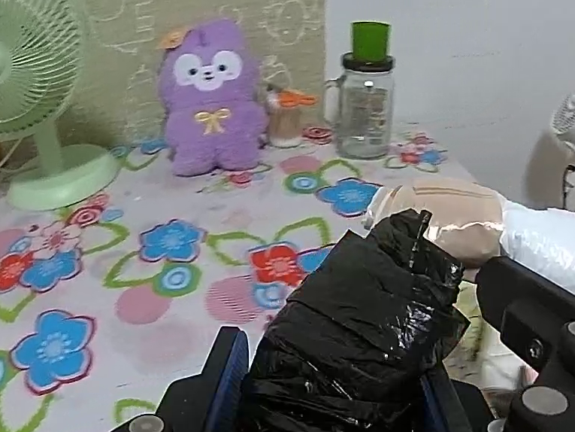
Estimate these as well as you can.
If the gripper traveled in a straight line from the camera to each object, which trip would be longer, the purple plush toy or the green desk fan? the purple plush toy
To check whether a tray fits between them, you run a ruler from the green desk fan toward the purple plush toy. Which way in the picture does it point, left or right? right
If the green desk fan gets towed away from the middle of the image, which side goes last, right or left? right
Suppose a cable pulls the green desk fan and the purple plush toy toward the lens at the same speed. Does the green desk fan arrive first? yes
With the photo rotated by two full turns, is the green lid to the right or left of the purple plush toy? right
